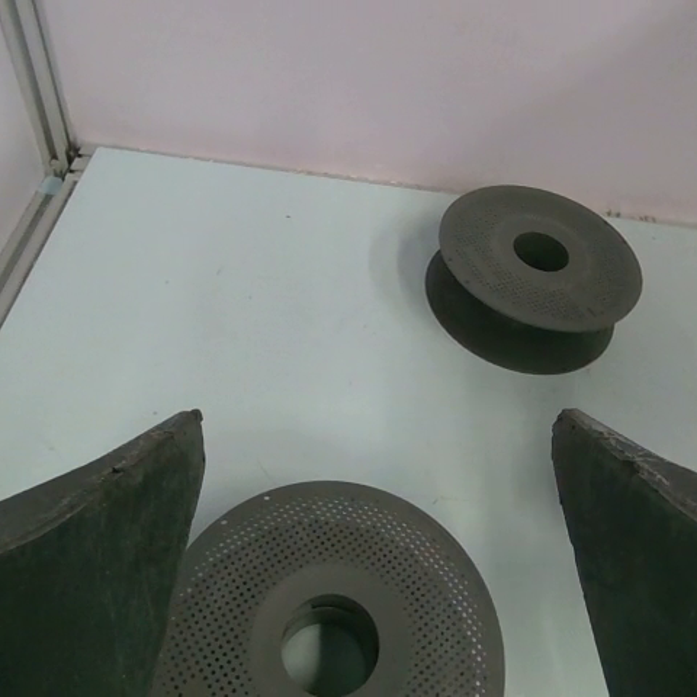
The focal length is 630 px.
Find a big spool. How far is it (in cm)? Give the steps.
Location: (532, 283)
Opposite edges: (439, 250), (627, 313)
Apparent size = √((627 − 439)² + (313 − 250)²) = 198 px
Real size ≈ 17.8 cm
Distance from the camera = focal length × real size / apparent size = 630 × 17.8 / 198 = 56.6 cm
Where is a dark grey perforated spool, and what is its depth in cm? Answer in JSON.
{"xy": [327, 537], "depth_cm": 38.3}
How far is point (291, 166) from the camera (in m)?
0.730
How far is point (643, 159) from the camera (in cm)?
73.0
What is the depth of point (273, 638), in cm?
34.1
